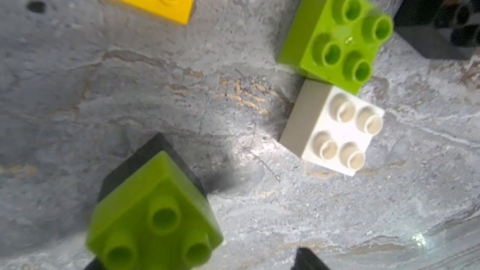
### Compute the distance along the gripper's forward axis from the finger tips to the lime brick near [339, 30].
3.9 cm

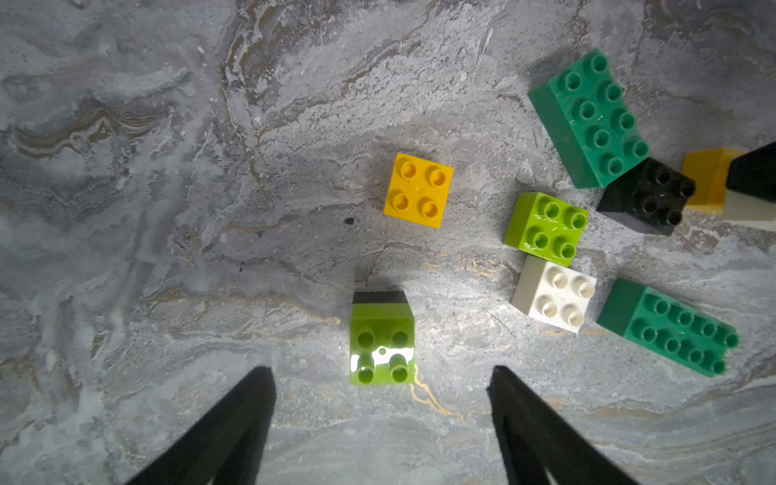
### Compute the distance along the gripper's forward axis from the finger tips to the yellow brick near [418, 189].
7.7 cm

